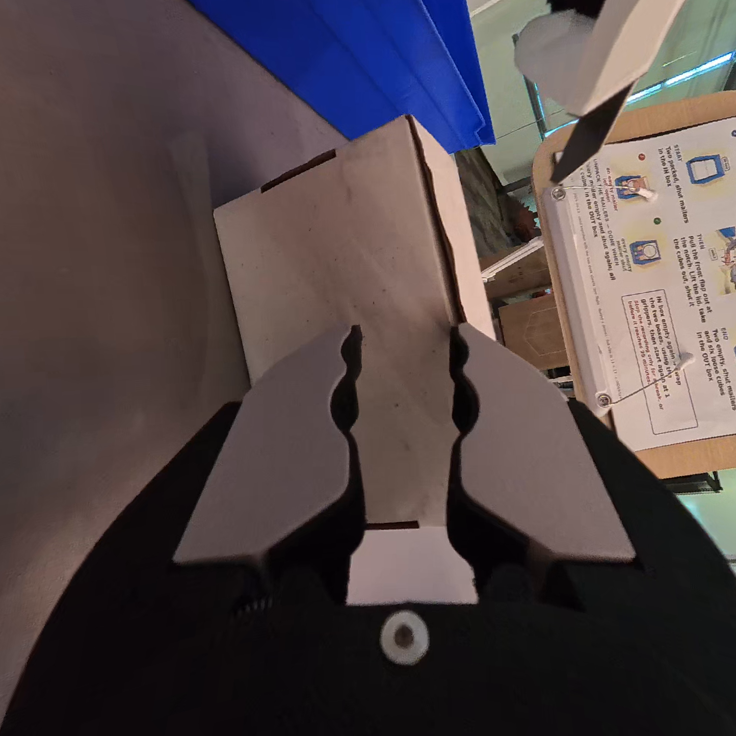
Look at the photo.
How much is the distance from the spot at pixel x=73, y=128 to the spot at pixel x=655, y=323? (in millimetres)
413 millimeters
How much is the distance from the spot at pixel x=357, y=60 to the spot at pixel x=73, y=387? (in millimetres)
234 millimeters
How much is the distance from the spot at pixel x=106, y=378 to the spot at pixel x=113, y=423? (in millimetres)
15 millimeters
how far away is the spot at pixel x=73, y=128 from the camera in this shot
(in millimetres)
154 millimeters
